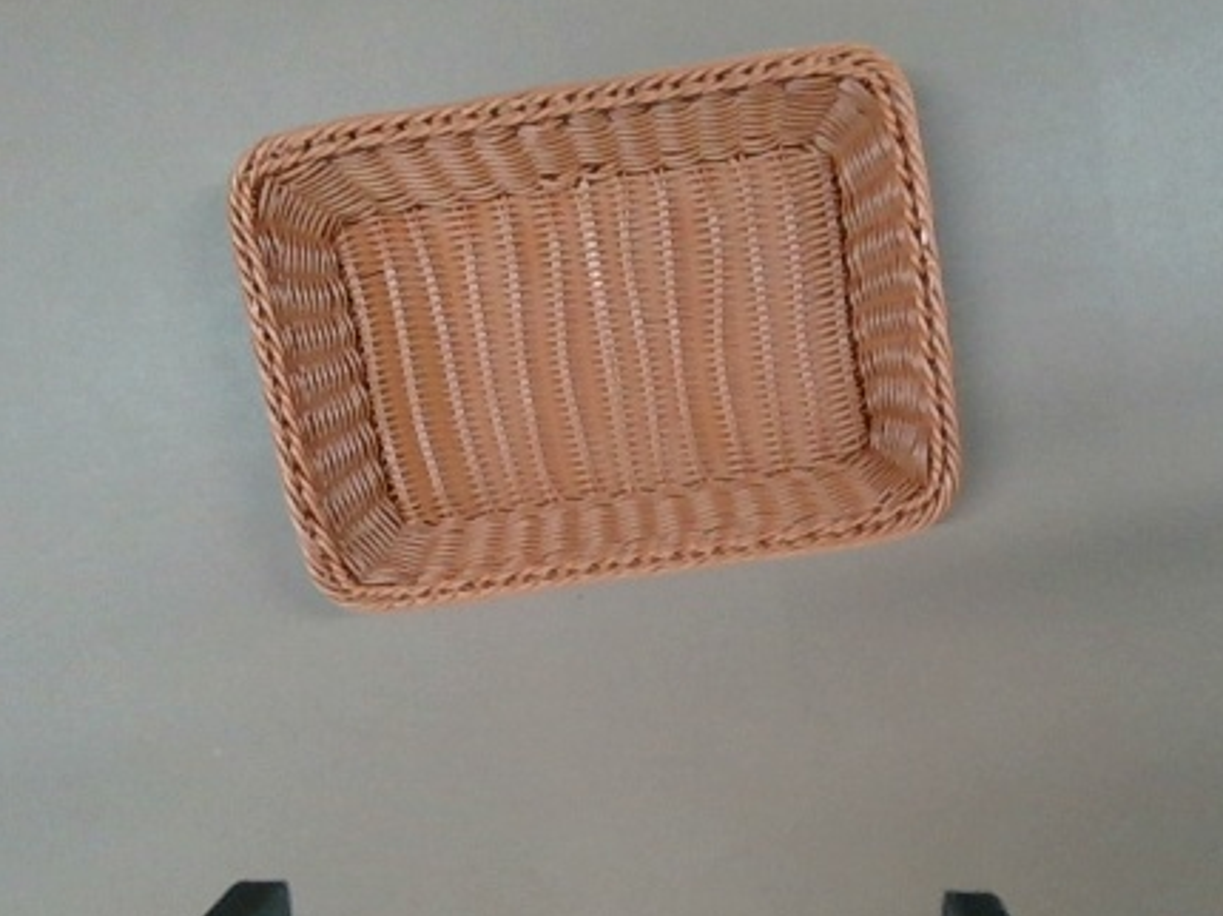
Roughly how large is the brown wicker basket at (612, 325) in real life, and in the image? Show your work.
Physical span ≈ 34.3 cm
Edges: (264, 383), (936, 279)
Span in the image = √((936 − 264)² + (383 − 279)²) = 680 px
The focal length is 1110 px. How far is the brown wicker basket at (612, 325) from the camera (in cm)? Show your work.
Distance = focal length × physical span / span in the image = 1110 × 34.3 / 680 = 56.0 cm
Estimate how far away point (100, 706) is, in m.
0.650
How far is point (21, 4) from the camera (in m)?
0.586
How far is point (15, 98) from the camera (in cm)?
59.4
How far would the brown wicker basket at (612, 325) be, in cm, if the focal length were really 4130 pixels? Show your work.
Distance = focal length × physical span / span in the image = 4130 × 34.3 / 680 = 208.3 cm
